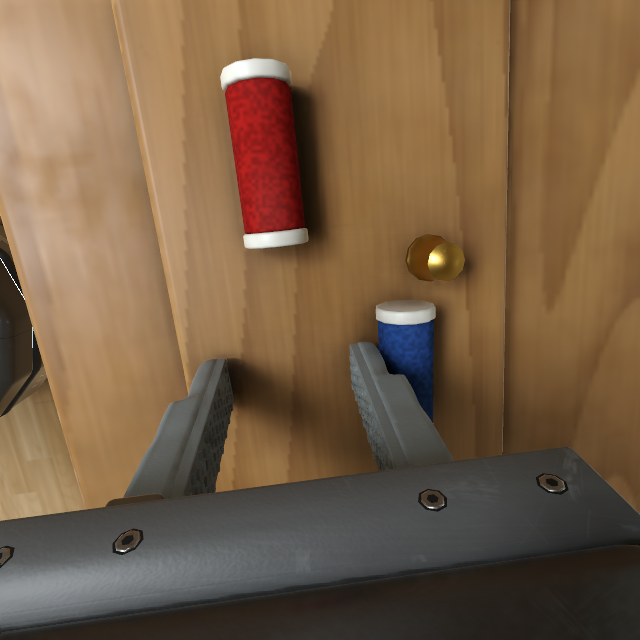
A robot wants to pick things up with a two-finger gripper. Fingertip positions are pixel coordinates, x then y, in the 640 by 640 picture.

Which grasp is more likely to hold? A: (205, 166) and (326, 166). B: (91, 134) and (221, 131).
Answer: A

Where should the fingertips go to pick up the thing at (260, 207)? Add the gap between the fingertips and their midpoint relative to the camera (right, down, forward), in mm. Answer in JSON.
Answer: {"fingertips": [[204, 171], [328, 158]], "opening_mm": 44, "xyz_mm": [-19, -55, 142]}

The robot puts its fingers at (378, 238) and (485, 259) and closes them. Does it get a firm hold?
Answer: Yes

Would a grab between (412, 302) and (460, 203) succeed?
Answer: No

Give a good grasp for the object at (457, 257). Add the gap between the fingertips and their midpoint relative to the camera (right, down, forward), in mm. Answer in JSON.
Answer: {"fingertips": [[387, 245], [474, 266]], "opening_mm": 37, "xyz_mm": [44, -25, 156]}

